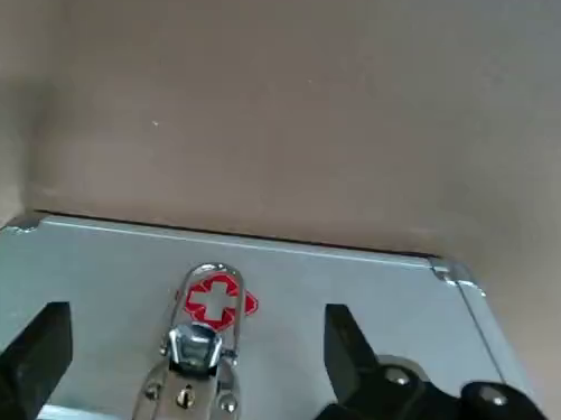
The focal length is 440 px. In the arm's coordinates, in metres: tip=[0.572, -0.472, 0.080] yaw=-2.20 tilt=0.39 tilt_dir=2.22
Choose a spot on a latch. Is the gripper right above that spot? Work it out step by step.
Latch: pixel (198, 347)
Going straight down, the gripper lands at: (229, 190)
Offset right in the image: about 0.000 m
Offset up in the image: about -0.009 m
Image right, in the arm's axes = (cos(yaw), sin(yaw)) = (cos(-2.20), sin(-2.20)) = (-0.589, -0.808)
Image up, in the arm's axes = (-sin(yaw), cos(yaw)) = (0.808, -0.589)
Move = offset right * image right + offset up * image up = 0.000 * (-0.589, -0.808) + (-0.009) * (0.808, -0.589) = (-0.007, 0.005) m
Goal = tip + move = (0.572, -0.472) + (-0.007, 0.005) = (0.565, -0.467) m
Distance to move = sqrt((-0.007)^2 + 0.005^2) = 0.009 m
Lined up (within 0.02 m)? 0.009 < 0.02, so yes
